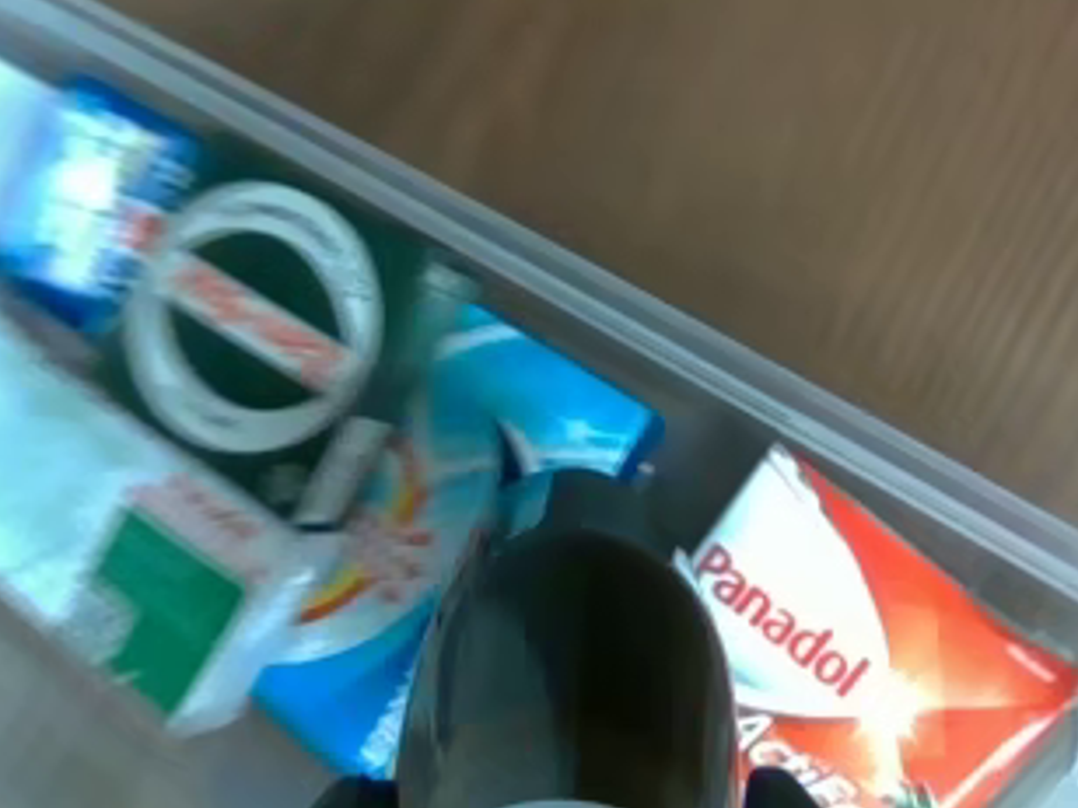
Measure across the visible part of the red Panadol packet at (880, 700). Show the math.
True size: about 6.9 cm
Opposite edges: (695, 560), (996, 788)
Size in the image = sqrt((996 - 695)^2 + (788 - 560)^2) = 378 px
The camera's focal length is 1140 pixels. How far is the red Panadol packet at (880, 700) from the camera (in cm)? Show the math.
Depth = focal length * true size / size in the image = 1140 * 6.9 / 378 = 20.8 cm
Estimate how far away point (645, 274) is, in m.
0.269
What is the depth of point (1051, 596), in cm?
23.6
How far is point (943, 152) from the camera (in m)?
0.250
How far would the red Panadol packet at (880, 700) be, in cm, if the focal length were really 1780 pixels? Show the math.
Depth = focal length * true size / size in the image = 1780 * 6.9 / 378 = 32.5 cm
